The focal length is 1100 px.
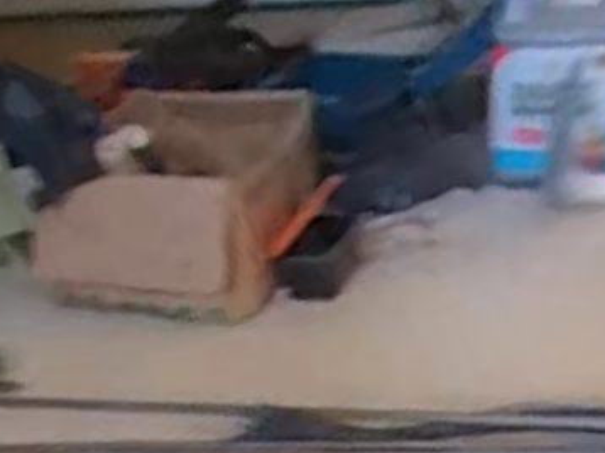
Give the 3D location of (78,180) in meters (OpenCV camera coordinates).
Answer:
(-0.267, -0.056, 1.306)

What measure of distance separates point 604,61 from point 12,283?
34.72 inches

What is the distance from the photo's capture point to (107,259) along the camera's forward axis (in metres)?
1.338

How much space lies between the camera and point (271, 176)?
4.634 feet

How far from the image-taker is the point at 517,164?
66.93 inches

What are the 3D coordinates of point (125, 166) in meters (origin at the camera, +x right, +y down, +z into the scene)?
(-0.207, -0.070, 1.286)

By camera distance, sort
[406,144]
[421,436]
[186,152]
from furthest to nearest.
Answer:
[406,144] > [186,152] > [421,436]

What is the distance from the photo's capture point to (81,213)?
4.364 feet

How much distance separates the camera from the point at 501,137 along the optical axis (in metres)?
1.703

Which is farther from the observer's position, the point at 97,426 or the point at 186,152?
the point at 186,152

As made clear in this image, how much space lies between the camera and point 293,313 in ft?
4.647

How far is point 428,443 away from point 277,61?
153.1cm

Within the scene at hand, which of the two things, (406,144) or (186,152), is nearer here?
(186,152)

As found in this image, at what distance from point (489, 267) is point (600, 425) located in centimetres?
50.0

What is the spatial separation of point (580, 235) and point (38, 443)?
823 millimetres

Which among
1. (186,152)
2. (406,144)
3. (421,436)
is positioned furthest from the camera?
(406,144)

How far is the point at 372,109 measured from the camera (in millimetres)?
1880

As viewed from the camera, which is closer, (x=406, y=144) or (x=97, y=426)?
(x=97, y=426)

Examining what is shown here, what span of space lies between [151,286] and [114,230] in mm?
82

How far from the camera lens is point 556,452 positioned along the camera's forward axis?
1.033m

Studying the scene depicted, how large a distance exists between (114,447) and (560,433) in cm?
44.2

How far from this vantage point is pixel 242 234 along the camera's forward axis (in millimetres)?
1308

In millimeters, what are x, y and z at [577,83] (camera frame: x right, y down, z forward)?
(383, -198, 1598)
